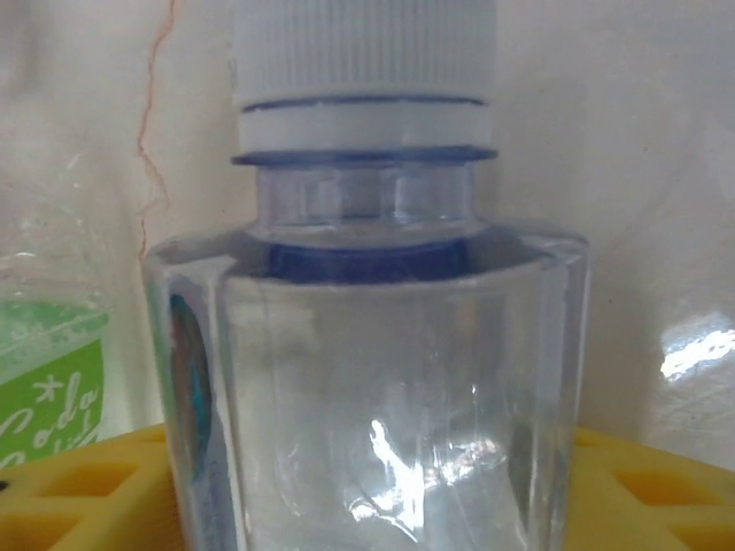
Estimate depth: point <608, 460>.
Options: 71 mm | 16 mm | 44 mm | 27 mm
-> 71 mm
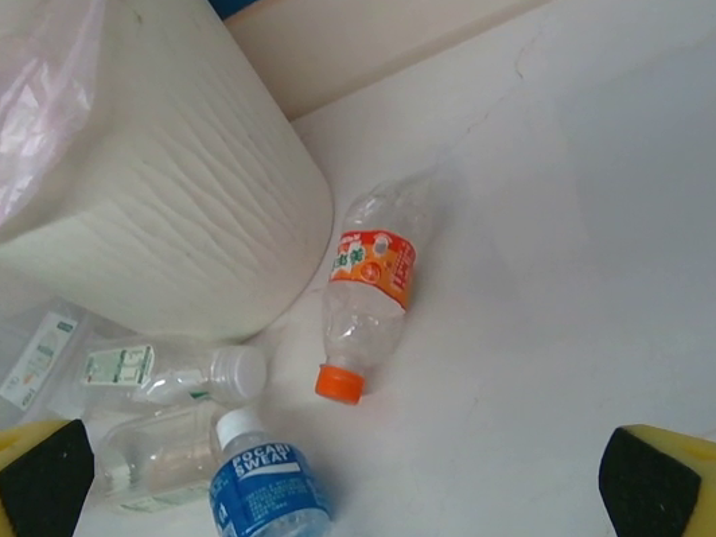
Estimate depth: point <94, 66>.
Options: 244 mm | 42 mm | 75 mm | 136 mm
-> 244 mm
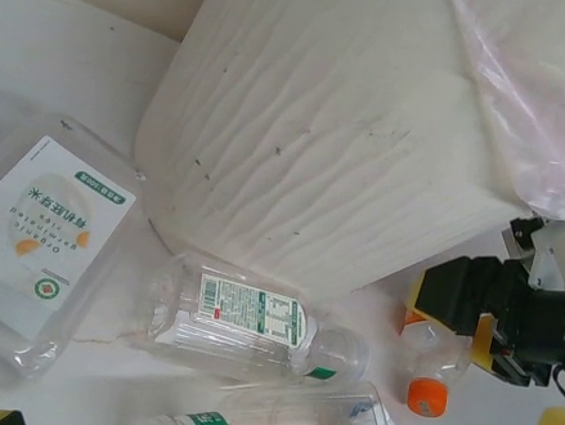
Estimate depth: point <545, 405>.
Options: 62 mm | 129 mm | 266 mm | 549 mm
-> 549 mm
